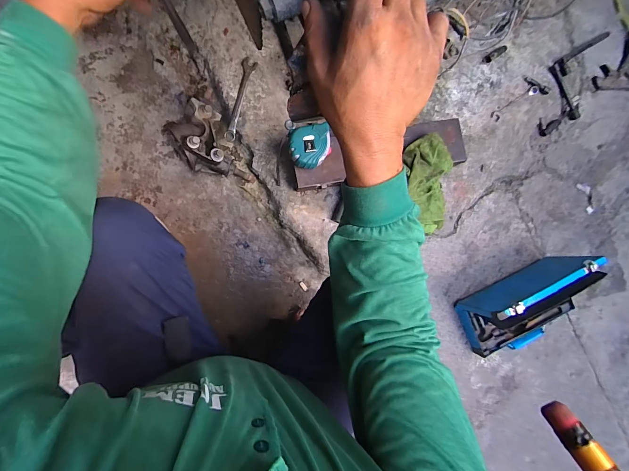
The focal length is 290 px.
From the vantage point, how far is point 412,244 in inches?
11.66

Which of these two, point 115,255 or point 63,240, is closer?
point 63,240

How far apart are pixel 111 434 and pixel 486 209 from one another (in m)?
0.927

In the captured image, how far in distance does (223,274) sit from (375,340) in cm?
49.4

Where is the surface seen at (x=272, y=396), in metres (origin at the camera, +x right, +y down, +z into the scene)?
(-0.047, 0.183, 0.333)

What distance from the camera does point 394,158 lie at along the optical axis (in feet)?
0.850

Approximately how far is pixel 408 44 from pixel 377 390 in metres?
0.295

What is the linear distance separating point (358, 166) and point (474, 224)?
0.711 m

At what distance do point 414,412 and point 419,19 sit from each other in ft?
1.050

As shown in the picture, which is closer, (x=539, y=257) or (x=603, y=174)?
(x=539, y=257)

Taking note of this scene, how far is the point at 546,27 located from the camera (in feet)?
2.822

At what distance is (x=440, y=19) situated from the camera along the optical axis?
232 millimetres

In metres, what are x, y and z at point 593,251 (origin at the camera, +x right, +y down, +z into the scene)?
(0.904, 0.053, 0.948)

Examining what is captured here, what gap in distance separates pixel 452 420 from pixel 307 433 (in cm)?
13.3

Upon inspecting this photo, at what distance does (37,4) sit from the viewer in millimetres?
286

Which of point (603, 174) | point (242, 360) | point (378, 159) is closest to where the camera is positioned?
point (378, 159)

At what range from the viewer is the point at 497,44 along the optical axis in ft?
2.706

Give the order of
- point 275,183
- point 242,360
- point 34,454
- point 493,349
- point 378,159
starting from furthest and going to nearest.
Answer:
1. point 493,349
2. point 275,183
3. point 242,360
4. point 378,159
5. point 34,454

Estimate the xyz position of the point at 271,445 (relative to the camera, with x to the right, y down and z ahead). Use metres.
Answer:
(-0.035, 0.173, 0.240)

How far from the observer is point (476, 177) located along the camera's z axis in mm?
799

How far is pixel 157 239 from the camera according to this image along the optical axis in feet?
1.339

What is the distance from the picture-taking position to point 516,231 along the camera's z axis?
0.863 meters
